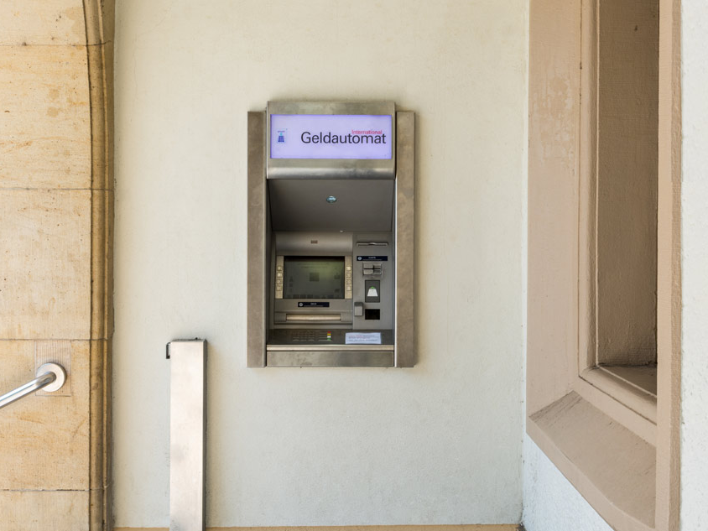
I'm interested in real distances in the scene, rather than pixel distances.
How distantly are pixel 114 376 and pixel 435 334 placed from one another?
157 centimetres

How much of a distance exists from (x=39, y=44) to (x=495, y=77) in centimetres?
213

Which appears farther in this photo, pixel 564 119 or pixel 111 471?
pixel 111 471

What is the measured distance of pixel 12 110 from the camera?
2589 millimetres

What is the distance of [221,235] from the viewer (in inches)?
107

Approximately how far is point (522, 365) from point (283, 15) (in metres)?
2.03

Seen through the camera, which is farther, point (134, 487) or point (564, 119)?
point (134, 487)

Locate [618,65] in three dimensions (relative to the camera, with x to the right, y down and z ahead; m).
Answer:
(0.93, -0.70, 2.03)

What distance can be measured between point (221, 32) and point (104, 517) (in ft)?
7.73

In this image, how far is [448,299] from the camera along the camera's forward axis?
2767mm

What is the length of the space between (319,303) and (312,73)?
1.11 metres

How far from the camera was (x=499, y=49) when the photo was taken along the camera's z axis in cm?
274

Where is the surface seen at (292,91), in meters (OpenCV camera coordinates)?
(-0.30, -0.84, 2.72)

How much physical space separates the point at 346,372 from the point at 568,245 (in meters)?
1.17

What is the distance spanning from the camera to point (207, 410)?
2707mm

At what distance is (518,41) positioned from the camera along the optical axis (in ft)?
9.01

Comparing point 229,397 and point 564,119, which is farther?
point 229,397

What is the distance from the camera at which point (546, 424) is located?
7.34 ft

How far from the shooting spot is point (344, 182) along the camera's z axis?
2669 millimetres

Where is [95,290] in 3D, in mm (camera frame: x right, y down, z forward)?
(-1215, 118, 2631)

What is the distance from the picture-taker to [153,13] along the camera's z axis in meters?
2.68
